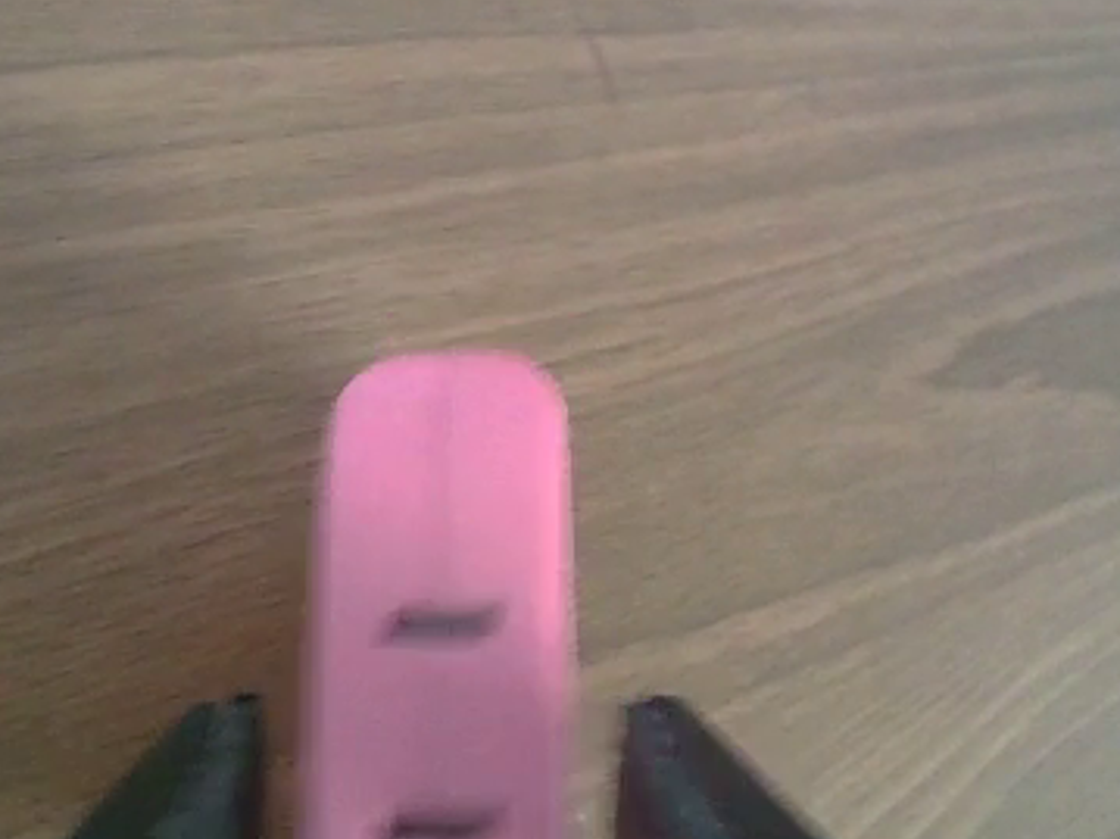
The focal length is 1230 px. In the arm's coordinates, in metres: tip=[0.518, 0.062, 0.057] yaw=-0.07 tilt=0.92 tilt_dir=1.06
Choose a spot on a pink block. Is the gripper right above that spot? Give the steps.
Pink block: pixel (441, 650)
Going straight down, the gripper lands at: (435, 776)
Offset right in the image: about -0.011 m
Offset up in the image: about 0.007 m
Image right, in the arm's axes = (cos(yaw), sin(yaw)) = (cos(-0.07), sin(-0.07)) = (0.998, -0.070)
Image up, in the arm's axes = (-sin(yaw), cos(yaw)) = (0.070, 0.998)
Move = offset right * image right + offset up * image up = -0.011 * (0.998, -0.070) + 0.007 * (0.070, 0.998) = (-0.010, 0.008) m
New position = tip + move = (0.518, 0.062) + (-0.010, 0.008) = (0.508, 0.070) m
Distance to move = sqrt((-0.010)^2 + 0.008^2) = 0.013 m
Lined up (within 0.02 m)? 0.013 < 0.02, so yes
